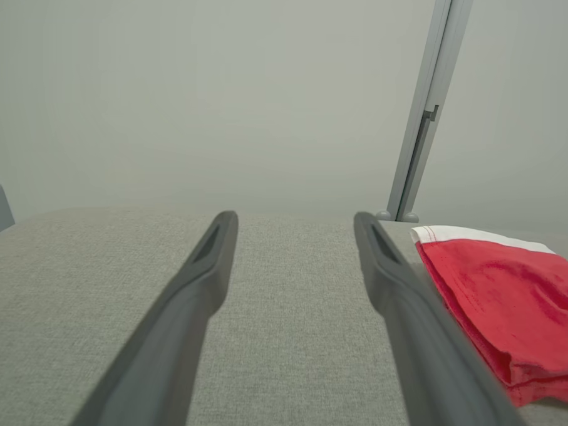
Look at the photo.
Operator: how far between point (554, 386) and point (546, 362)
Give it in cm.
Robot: approx. 1.8 cm
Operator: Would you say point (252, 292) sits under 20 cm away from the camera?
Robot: no
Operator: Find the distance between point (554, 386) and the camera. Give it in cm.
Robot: approx. 18.8 cm
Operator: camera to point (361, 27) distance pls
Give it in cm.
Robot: approx. 56.1 cm
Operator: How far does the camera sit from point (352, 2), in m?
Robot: approx. 0.543 m
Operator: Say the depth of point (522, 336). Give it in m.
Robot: approx. 0.207 m
